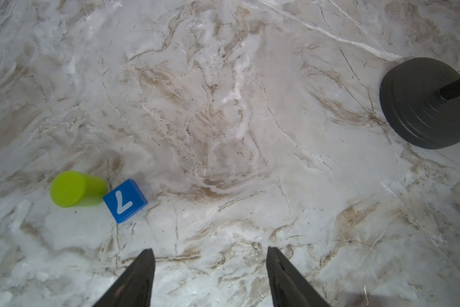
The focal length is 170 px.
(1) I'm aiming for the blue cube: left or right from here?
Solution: Looks like left.
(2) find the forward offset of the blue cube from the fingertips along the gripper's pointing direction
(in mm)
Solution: 78 millimetres in the pointing direction.
